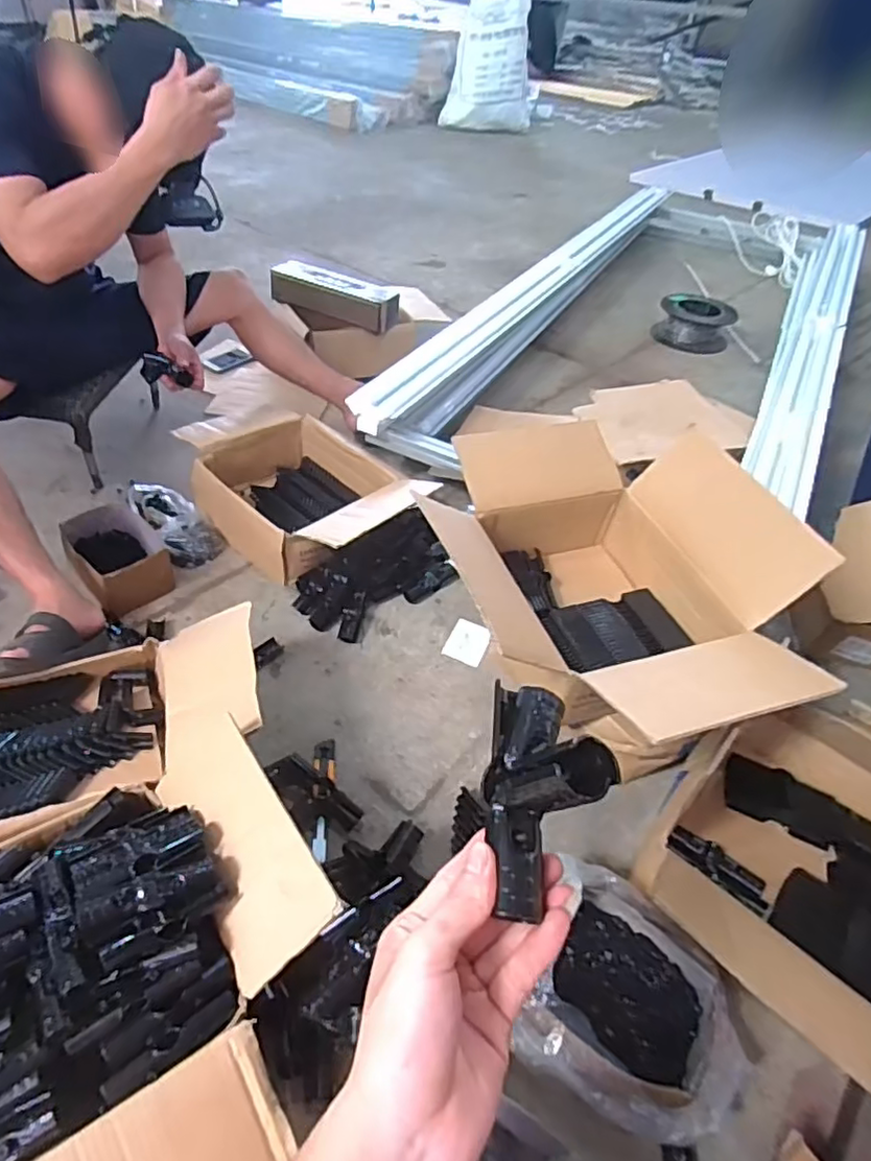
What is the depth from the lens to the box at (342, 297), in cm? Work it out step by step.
Edge pixels: (270, 284), (397, 322)
Real size across the line of sight ≈ 36.8 cm
Size in the image = √((397 - 270)² + (322 - 284)²) = 133 px
Focal length ≈ 650 px
Distance = focal length × real size / size in the image = 650 × 36.8 / 133 = 179.8 cm
